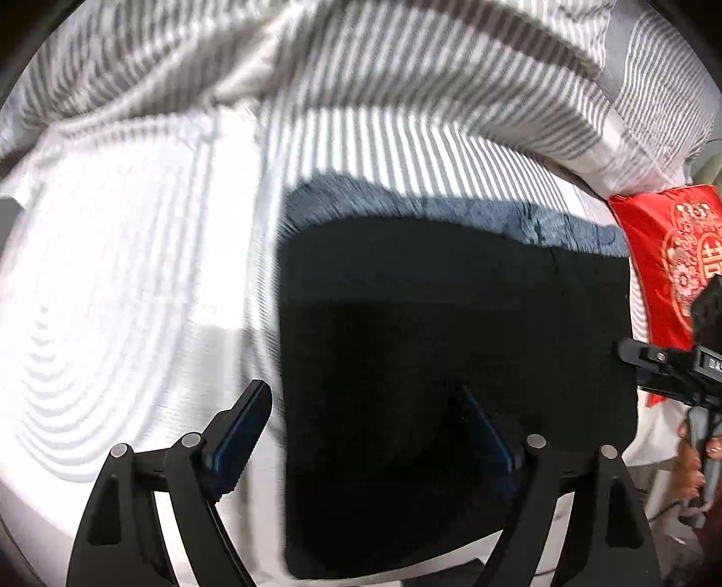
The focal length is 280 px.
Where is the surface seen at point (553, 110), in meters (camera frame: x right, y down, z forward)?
(0.198, -0.207, 0.184)

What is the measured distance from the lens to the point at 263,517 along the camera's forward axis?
0.128m

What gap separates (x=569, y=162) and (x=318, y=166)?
0.324 m

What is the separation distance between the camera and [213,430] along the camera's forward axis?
74 millimetres

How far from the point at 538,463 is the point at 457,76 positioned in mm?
280

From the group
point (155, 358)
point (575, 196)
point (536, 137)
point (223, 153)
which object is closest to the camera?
point (155, 358)

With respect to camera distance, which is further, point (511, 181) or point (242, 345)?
point (511, 181)

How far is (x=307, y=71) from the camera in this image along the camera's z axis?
0.172 m

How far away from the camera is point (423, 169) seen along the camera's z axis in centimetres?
22.1

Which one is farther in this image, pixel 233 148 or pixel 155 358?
pixel 233 148

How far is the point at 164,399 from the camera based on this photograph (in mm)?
135

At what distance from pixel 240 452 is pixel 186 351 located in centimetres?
10.6

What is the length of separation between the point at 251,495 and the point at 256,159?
0.254 metres

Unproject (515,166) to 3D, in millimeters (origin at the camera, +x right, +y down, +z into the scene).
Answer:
(179, -166, 261)

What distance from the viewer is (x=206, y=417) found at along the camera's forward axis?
146mm

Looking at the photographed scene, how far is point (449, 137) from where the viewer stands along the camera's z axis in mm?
242

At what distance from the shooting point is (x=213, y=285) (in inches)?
6.69

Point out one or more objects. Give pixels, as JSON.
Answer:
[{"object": "black pants", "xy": [451, 361]}, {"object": "blue-grey patterned band", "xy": [451, 209]}, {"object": "red embroidered cushion", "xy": [663, 261]}]
